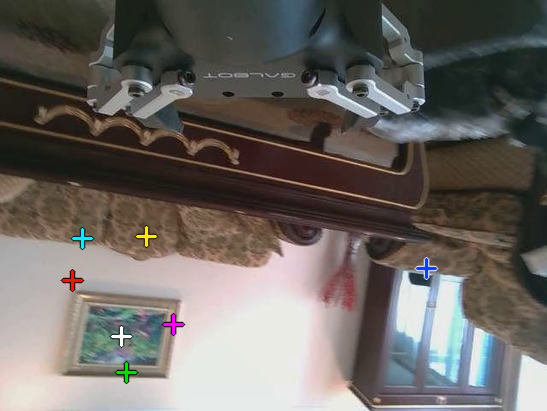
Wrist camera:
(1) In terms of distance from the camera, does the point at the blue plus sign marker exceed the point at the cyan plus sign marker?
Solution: no
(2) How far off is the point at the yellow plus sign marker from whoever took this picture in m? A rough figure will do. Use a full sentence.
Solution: Along the camera's viewing axis, the point at the yellow plus sign marker is 2.5 m out.
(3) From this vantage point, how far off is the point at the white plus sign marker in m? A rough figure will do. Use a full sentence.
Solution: Along the camera's viewing axis, the point at the white plus sign marker is 2.7 m out.
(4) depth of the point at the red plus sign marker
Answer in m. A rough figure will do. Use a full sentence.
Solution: Relative to the camera, the point at the red plus sign marker sits at a depth of 2.6 m.
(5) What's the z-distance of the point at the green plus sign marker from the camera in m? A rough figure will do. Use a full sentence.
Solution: Looking through the camera, the point at the green plus sign marker is about 2.7 m away.
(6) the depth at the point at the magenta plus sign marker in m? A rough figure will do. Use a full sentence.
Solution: Along the camera's viewing axis, the point at the magenta plus sign marker is 2.8 m out.
